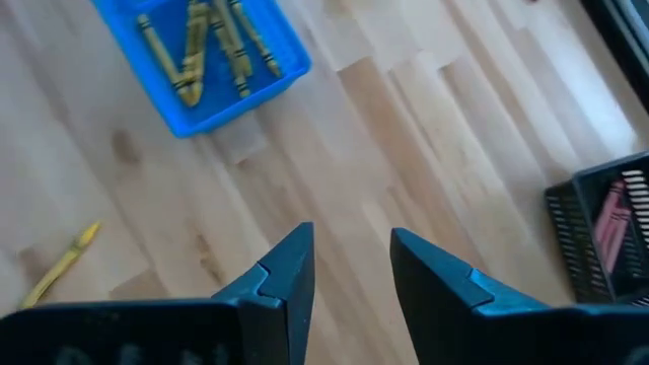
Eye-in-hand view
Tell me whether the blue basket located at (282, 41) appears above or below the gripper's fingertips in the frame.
above

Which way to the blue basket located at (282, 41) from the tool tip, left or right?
left

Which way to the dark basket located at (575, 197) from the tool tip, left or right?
right

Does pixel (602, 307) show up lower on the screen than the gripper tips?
yes

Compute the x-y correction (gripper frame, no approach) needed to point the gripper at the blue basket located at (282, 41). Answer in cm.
left by 4.9 cm and up by 6.9 cm

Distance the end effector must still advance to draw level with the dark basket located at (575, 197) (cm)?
16.1 cm

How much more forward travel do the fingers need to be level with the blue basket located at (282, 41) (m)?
0.192 m

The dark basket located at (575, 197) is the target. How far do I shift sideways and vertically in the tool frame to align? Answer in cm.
right by 19.9 cm and down by 5.4 cm

